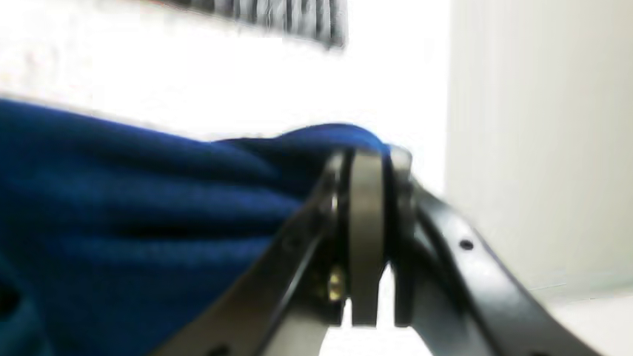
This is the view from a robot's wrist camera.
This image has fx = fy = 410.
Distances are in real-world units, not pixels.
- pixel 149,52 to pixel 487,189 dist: 40.6 centimeters
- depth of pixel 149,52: 47.1 centimeters
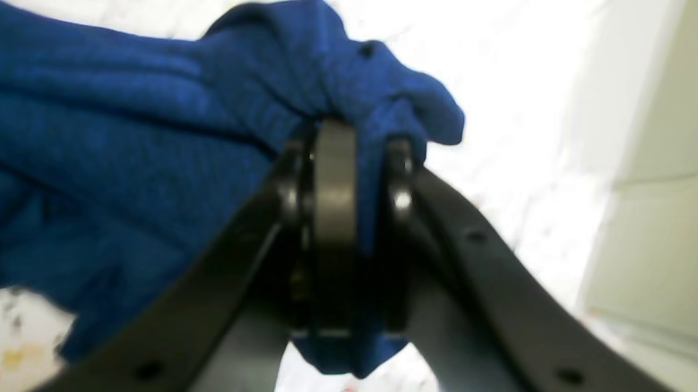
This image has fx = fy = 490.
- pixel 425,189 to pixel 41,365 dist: 37.1 centimeters
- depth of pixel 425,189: 9.4 centimeters
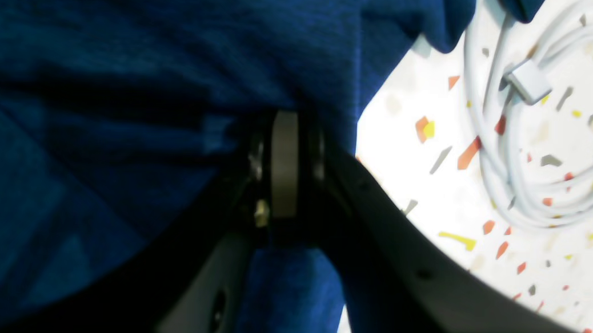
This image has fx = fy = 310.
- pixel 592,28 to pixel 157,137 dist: 21.7 centimeters
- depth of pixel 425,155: 14.6 centimeters
